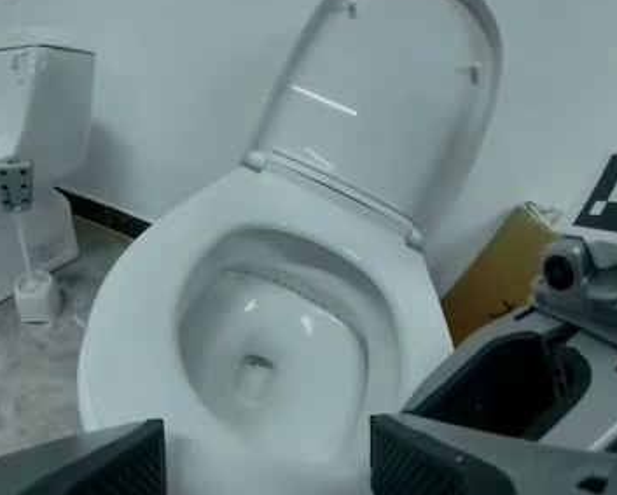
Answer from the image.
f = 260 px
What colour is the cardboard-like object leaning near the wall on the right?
Tan or yellowish brown
From the camera, how far is the spot seen at [32, 289] in cm? Round it. Reply in plain English.
It's about 42cm away.
Order point [123, 231] and point [322, 142] by distance to the camera: which is closest? Reply in plain English.
point [322, 142]
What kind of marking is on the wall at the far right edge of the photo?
A black-and-white square pattern
Is point [41, 385] nearer to the point the photo was taken from than point [124, 216]?
Yes.
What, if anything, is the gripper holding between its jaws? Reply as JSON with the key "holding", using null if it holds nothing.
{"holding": null}
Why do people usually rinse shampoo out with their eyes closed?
They close their eyes to keep the shampoo from stinging them.
